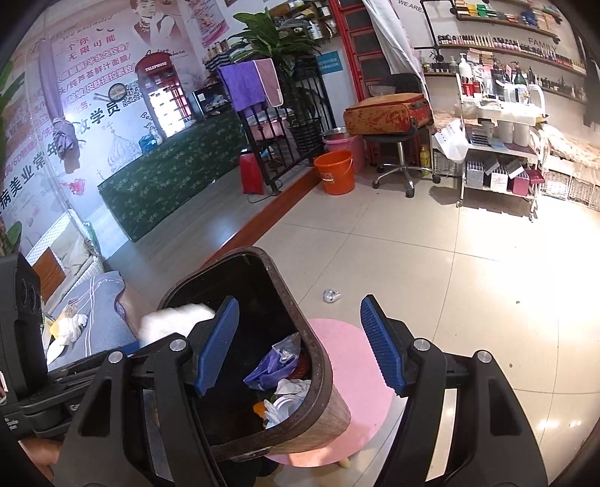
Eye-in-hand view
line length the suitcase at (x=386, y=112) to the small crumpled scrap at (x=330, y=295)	101.8 cm
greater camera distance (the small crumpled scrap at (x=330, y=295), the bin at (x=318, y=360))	the small crumpled scrap
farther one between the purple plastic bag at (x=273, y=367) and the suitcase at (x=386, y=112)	the suitcase
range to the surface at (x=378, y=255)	105.4 cm
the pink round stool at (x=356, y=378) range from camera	39.6 cm
